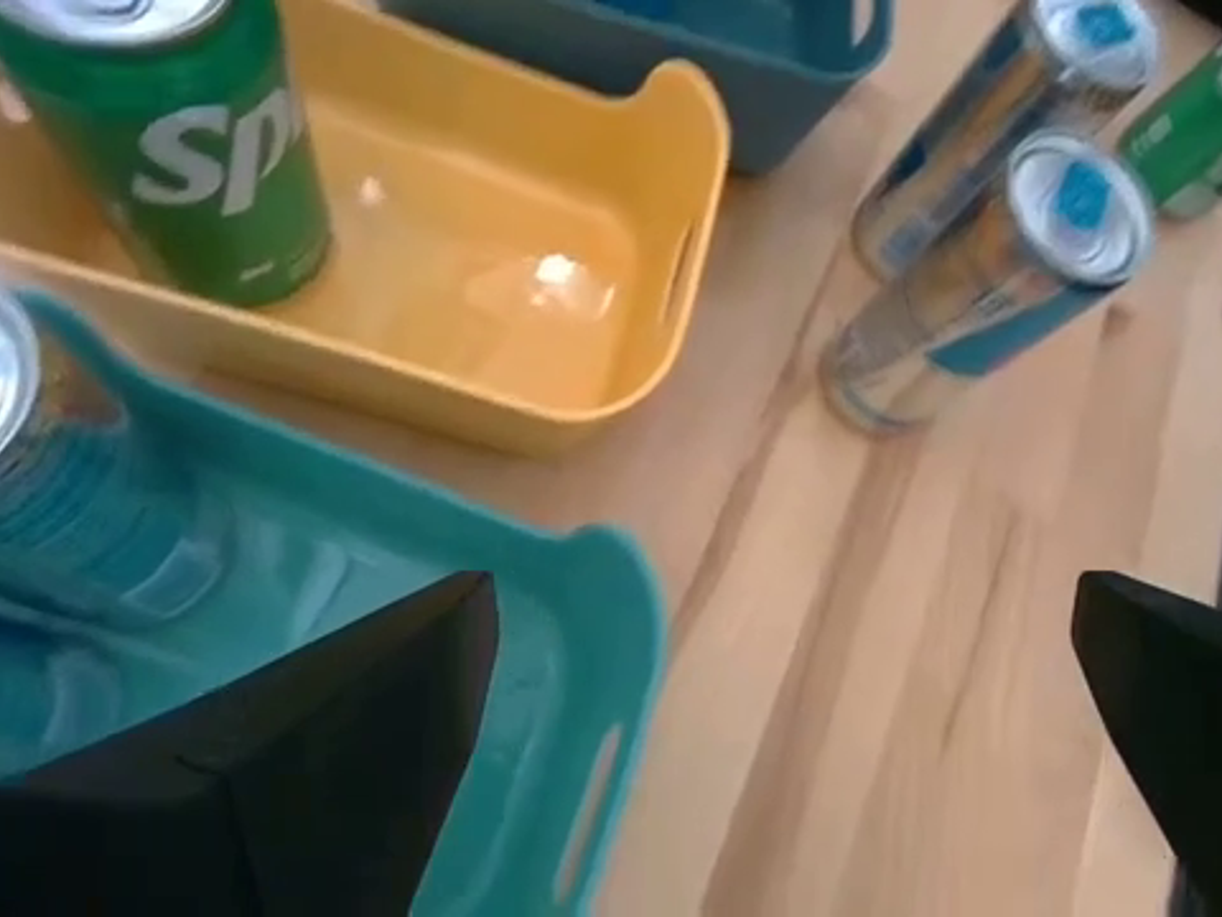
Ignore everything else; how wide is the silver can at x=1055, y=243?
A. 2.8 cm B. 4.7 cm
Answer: B
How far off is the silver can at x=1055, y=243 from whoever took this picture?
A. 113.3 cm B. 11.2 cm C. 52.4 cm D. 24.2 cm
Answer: D
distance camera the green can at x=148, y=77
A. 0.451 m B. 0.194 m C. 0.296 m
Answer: B
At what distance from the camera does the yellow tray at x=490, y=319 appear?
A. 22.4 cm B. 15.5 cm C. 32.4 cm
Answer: C
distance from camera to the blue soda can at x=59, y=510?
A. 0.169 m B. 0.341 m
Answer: A
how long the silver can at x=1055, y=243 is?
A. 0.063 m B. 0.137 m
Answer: B
